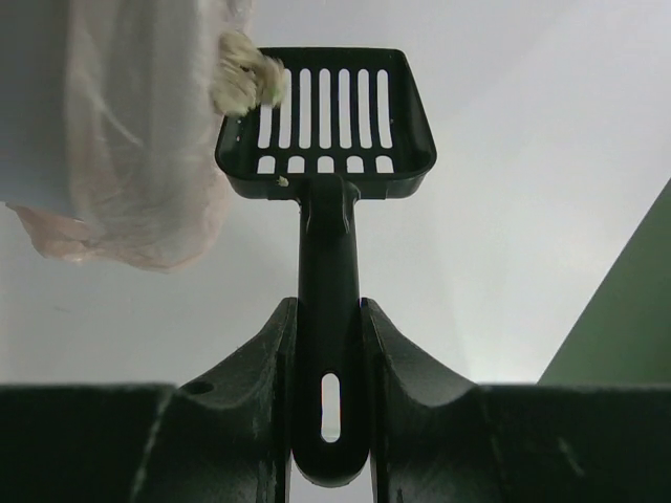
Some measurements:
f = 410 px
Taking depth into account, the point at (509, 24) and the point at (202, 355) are 623mm apart.
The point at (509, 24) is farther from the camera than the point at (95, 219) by 342mm.
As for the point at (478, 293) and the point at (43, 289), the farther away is the point at (478, 293).
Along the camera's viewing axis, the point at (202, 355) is 652mm out.
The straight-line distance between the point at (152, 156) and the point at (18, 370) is 687mm.
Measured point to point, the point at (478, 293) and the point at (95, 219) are 631mm apart.
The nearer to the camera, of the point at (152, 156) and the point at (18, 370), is the point at (152, 156).
